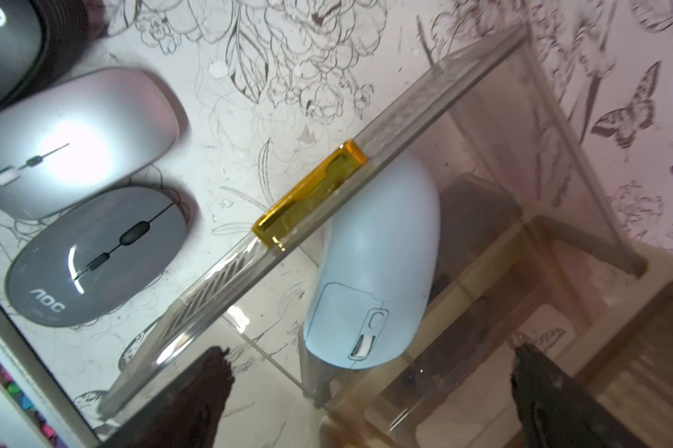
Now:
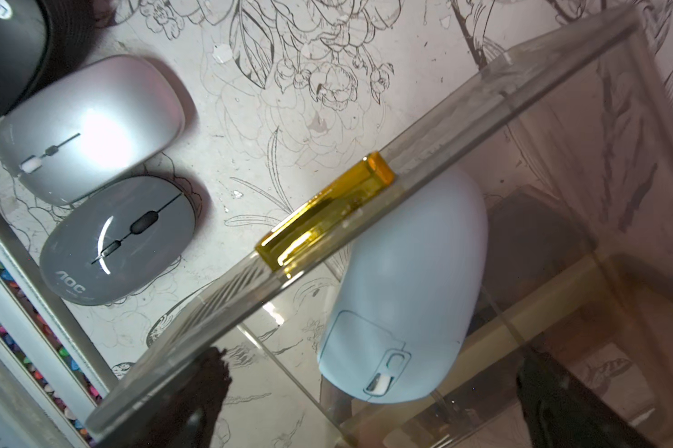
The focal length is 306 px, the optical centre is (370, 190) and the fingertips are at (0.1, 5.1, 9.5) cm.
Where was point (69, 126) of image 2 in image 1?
[57, 136]
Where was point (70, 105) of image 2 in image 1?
[59, 114]
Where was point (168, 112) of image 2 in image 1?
[163, 123]
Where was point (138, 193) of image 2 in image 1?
[127, 204]
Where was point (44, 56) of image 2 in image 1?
[34, 64]
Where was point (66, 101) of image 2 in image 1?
[56, 110]
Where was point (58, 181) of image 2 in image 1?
[36, 194]
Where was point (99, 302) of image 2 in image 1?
[67, 323]
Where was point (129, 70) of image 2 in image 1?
[124, 82]
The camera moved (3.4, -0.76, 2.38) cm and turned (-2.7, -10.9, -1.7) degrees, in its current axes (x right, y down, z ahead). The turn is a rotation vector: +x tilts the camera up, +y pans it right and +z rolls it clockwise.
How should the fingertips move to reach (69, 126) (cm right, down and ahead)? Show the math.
Match in image 1: (57, 136)
Lens distortion: small
With the camera's turn undone = (57, 136) rotated by (2.7, 10.9, 1.7) degrees = (157, 123)
Shift in x = 157 - 69 = 88 px
Pixels from centre = 157 - 370 = -213 px
Depth = (focal length * move right - pixels from centre * move ahead) / shift = (306 * 3.4 - (-213) * 2.38) / 88 = (1040.4 - (-506.94)) / 88 = 1547.34 / 88 = 17.6 cm
Right of the camera: about -17.3 cm
Down from the camera: about -3.4 cm
Offset = (right, down, depth) - fingertips = (-17.3, -3.4, 17.6) - (0.1, 5.1, 9.5) = (-17.4, -8.5, 8.1) cm
Would the fingertips close on that exact spot? no
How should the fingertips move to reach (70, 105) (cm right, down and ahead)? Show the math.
Match in image 1: (59, 114)
Lens distortion: small
With the camera's turn undone = (59, 114) rotated by (2.7, 10.9, 1.7) degrees = (159, 104)
Shift in x = 159 - 70 = 89 px
Pixels from centre = 159 - 370 = -211 px
Depth = (focal length * move right - pixels from centre * move ahead) / shift = (306 * 3.4 - (-211) * 2.38) / 89 = (1040.4 - (-502.18)) / 89 = 1542.58 / 89 = 17.3 cm
Right of the camera: about -17.0 cm
Down from the camera: about -4.5 cm
Offset = (right, down, depth) - fingertips = (-17.0, -4.5, 17.3) - (0.1, 5.1, 9.5) = (-17.1, -9.6, 7.8) cm
Would the fingertips close on that exact spot? no
